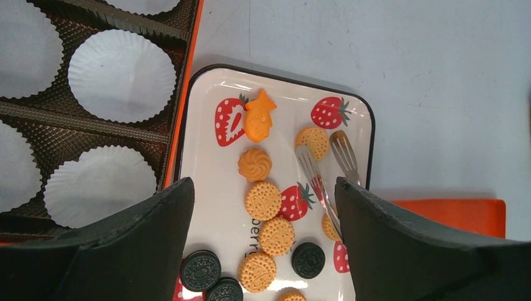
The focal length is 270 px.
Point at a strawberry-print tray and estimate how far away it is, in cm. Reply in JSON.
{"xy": [223, 231], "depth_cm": 32.2}
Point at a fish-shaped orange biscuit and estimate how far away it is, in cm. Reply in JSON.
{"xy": [257, 121], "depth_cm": 31.8}
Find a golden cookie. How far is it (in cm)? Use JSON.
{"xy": [257, 273], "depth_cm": 32.6}
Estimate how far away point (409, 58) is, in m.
0.434
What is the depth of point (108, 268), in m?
0.069
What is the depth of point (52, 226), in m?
0.248
